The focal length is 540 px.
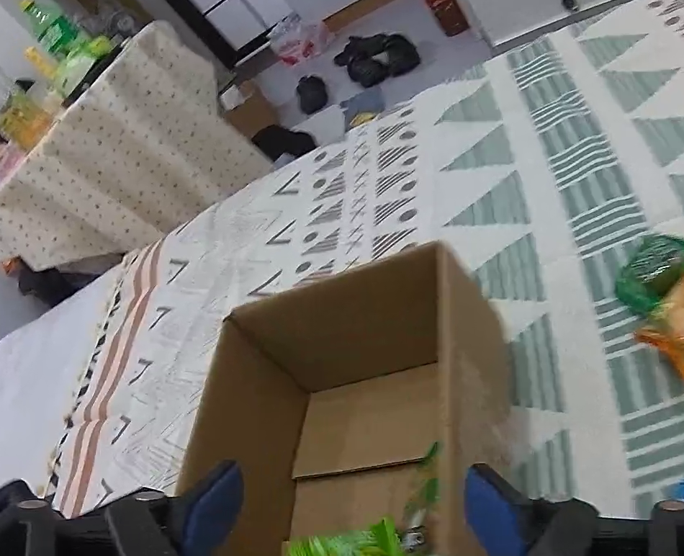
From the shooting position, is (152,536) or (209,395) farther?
(209,395)

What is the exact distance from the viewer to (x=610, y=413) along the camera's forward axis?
0.813 ft

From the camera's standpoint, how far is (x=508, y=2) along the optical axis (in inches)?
52.65

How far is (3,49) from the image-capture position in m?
1.375

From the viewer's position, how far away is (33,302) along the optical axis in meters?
1.548

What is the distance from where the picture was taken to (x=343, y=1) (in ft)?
7.954

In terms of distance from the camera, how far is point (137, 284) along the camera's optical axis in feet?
2.419

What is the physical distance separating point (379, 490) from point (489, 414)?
0.321 feet

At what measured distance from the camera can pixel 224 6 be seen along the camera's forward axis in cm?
290.1

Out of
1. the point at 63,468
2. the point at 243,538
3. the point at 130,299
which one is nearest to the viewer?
the point at 243,538

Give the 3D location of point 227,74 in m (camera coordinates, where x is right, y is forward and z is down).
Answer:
(-0.699, 3.109, -1.268)

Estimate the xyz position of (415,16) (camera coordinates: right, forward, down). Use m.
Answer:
(0.298, 2.040, -1.099)

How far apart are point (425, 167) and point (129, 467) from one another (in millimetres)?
410

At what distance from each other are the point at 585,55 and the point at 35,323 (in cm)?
104.1

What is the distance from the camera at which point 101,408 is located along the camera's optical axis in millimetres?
586

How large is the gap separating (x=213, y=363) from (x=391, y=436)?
0.115 m

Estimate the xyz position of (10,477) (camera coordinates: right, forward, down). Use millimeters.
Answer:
(-491, 639, 277)

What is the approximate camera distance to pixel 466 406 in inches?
8.39

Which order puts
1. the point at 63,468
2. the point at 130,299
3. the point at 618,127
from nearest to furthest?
the point at 618,127 → the point at 63,468 → the point at 130,299

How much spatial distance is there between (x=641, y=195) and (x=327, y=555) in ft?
0.993

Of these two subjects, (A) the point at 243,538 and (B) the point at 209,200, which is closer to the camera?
(A) the point at 243,538

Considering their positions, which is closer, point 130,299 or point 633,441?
point 633,441

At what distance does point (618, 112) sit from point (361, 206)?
0.858 feet
